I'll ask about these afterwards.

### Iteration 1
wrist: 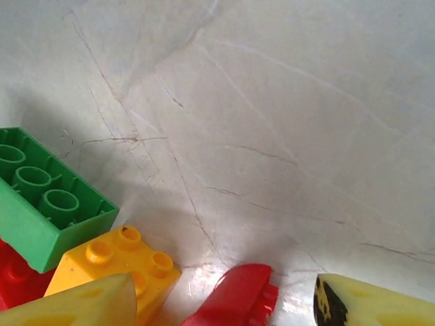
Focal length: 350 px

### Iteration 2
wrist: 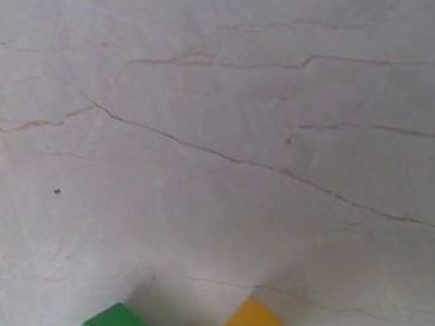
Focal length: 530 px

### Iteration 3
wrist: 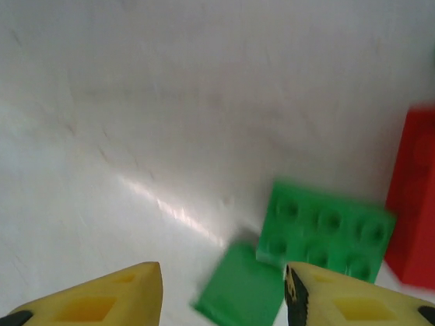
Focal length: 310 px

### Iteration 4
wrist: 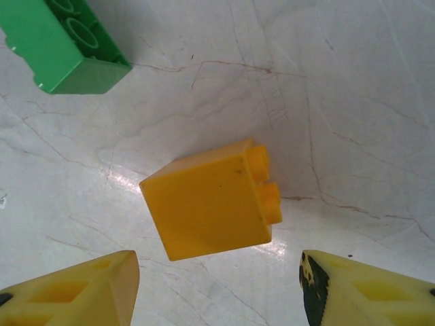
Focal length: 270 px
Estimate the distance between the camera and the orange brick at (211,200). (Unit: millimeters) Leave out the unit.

88

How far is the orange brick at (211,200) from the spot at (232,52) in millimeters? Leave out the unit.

60

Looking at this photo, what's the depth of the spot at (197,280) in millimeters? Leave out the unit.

135

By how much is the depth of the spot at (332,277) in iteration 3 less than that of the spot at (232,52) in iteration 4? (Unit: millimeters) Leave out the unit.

28

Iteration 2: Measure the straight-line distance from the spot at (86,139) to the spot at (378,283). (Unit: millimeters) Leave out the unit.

88

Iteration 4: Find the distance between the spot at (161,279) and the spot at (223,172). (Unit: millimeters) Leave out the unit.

85

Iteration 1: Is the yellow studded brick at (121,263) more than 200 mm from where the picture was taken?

No

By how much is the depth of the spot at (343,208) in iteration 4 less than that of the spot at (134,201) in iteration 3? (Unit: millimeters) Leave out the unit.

45

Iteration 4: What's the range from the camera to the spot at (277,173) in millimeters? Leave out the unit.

113

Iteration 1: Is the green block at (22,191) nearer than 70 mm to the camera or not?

No

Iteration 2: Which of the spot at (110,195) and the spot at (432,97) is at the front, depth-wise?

spot at (432,97)

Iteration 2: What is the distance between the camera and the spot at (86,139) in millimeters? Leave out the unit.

152

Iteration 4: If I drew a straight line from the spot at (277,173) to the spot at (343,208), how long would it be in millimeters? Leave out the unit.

31

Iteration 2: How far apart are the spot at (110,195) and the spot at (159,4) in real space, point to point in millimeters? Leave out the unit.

55

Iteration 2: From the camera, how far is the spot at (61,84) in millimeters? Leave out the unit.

154

